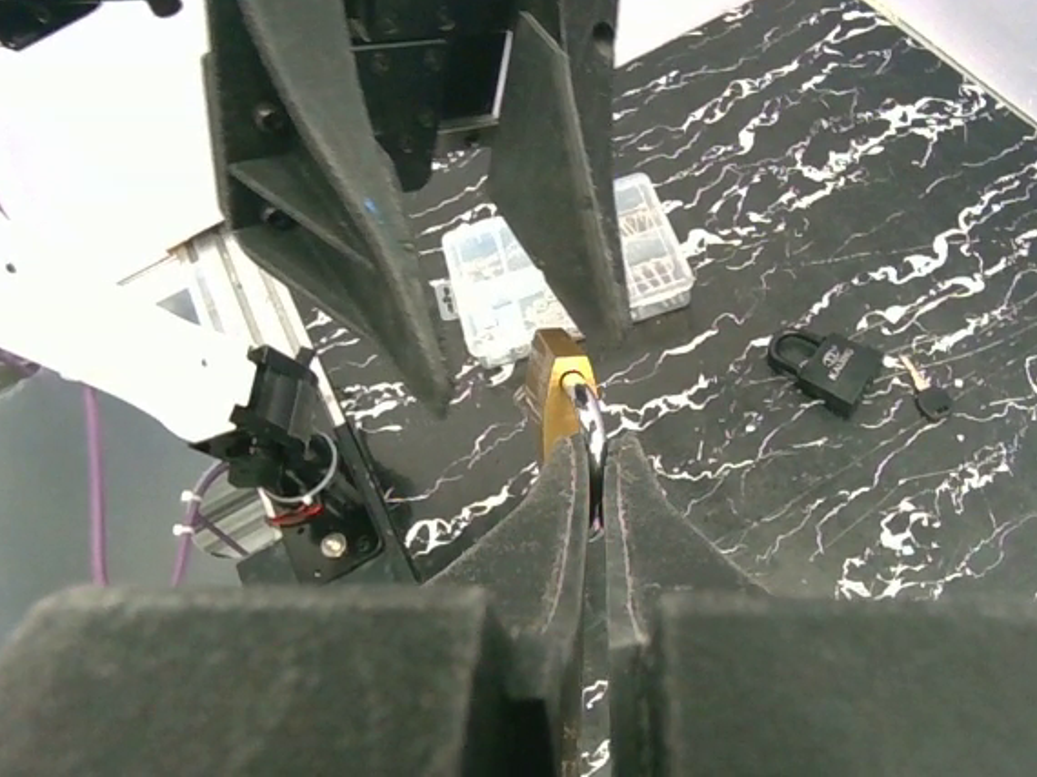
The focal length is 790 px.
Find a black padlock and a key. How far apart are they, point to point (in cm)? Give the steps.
Black padlock: at (830, 363), depth ≈ 63.3 cm
Key: at (932, 399), depth ≈ 63.2 cm
Difference in the image plane ≈ 8.7 cm
Depth difference = 63.3 - 63.2 = 0.1 cm
Straight-line distance = sqrt(difference in the image plane^2 + depth difference^2) = sqrt(8.7^2 + 0.1^2) = 8.7 cm
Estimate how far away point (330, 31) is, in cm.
15.5
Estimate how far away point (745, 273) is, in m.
0.72
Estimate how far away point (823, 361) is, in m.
0.64
